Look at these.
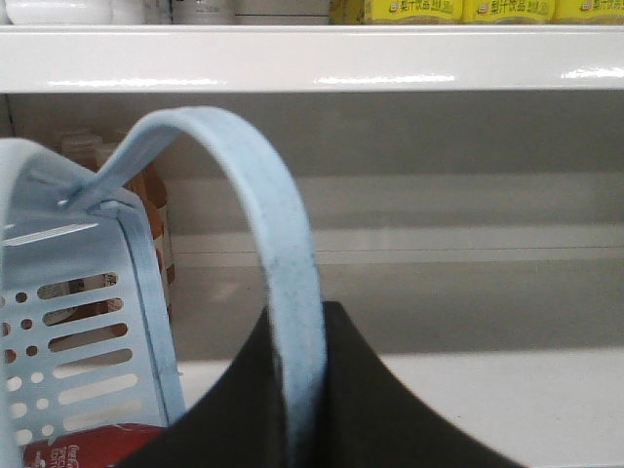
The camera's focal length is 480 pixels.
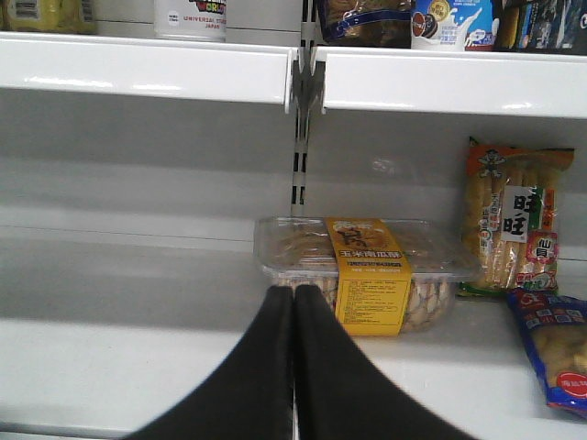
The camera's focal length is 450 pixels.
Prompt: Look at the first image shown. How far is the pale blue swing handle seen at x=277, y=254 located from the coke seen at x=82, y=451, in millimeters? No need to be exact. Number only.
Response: 259

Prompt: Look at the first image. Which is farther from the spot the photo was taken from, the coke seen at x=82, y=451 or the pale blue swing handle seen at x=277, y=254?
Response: coke

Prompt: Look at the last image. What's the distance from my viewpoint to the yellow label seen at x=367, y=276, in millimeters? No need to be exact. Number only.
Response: 446

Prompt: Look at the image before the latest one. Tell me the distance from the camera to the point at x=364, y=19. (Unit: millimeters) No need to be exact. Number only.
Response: 349

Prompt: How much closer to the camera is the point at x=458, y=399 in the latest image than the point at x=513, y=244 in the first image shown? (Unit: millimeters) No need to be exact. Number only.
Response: 254

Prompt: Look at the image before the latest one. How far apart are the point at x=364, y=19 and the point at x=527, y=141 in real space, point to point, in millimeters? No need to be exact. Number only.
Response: 365

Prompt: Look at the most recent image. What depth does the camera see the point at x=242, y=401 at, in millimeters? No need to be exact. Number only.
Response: 67

